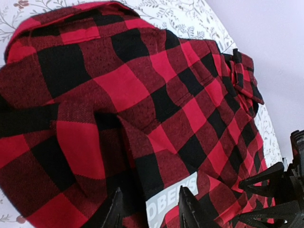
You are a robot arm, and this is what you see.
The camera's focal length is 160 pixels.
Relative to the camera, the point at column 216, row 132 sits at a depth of 9.1 inches.
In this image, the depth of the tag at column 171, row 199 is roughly 5.3 inches.
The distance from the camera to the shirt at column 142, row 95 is 6.3 inches.
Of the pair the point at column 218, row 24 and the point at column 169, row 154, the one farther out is the point at column 218, row 24.
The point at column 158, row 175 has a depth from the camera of 4.9 inches.
